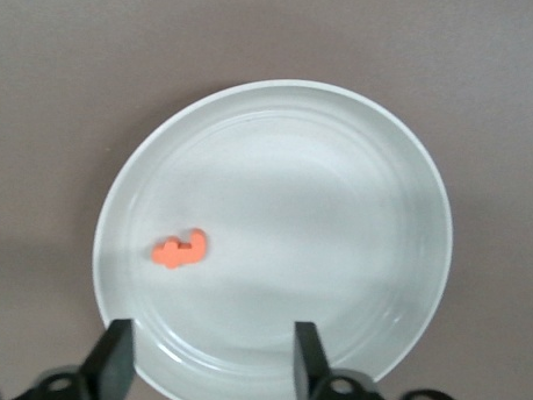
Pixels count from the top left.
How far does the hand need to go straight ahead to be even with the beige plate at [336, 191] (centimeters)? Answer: 10.0 centimeters
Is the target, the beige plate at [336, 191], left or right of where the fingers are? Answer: Right
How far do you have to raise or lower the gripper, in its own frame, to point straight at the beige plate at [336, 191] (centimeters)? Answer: 4.2 centimeters up
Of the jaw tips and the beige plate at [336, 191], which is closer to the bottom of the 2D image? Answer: The jaw tips
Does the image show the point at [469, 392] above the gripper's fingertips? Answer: No
